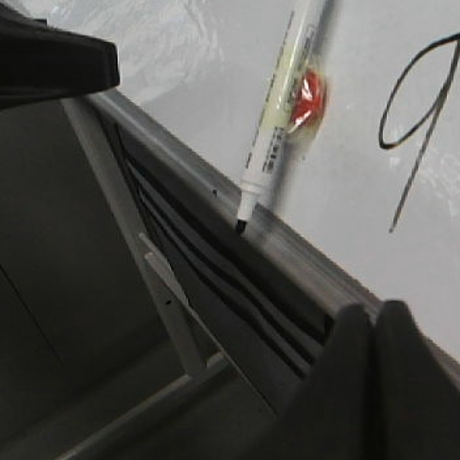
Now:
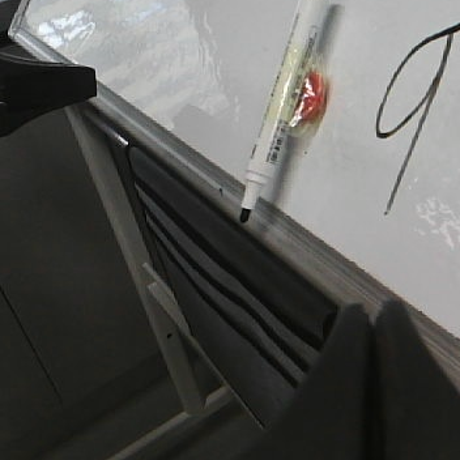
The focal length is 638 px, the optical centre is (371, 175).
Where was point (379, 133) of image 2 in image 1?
[382, 144]
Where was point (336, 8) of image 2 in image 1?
[334, 1]
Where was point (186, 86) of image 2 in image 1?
[175, 75]
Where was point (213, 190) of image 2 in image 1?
[207, 191]
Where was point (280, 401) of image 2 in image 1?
[281, 382]
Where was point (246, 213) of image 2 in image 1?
[242, 224]
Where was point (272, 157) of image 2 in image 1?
[268, 166]
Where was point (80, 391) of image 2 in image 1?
[81, 354]
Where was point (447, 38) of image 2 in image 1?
[456, 44]
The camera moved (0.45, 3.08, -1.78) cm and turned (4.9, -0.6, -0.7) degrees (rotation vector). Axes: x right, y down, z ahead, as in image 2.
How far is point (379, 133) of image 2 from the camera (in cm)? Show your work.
Same point in image 1: (382, 144)
Lens distortion: small
Without the rotation = (382, 144) rotated by (-4.9, 0.6, 0.7) degrees = (389, 199)
Parallax in y = 199 - 133 = 66 px
Pixels from centre = 199 - 175 = 24 px
Depth = (focal length · move down - pixels from centre · move ahead) / parallax = (638 · 3.08 - 24 · (-1.78)) / 66 = (1965.04 - (-42.72)) / 66 = 2007.76 / 66 = 30.4 cm
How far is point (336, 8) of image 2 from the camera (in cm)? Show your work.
Same point in image 1: (334, 1)
Lens distortion: small
Without the rotation = (334, 1) rotated by (-4.9, 0.6, 0.7) degrees = (343, 58)
Parallax in y = 58 - 8 = 50 px
Pixels from centre = 58 - 175 = -117 px
Depth = (focal length · move down - pixels from centre · move ahead) / parallax = (638 · 3.08 - (-117) · (-1.78)) / 50 = (1965.04 - 208.26) / 50 = 1756.78 / 50 = 35.1 cm
